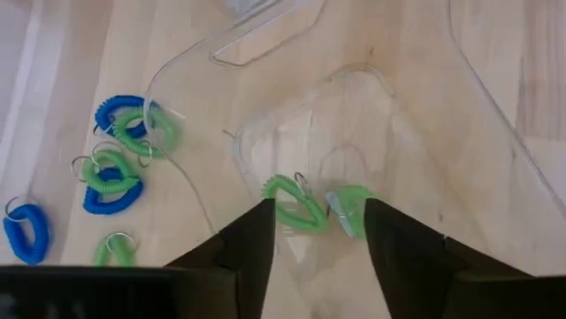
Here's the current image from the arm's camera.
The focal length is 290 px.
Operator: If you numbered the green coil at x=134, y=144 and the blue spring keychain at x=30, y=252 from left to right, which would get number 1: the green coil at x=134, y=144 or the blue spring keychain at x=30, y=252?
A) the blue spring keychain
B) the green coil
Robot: A) the blue spring keychain
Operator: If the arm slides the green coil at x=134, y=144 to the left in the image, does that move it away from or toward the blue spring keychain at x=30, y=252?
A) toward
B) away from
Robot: A) toward
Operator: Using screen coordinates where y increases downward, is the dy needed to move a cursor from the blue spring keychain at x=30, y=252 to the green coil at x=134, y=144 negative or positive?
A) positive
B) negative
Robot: B) negative
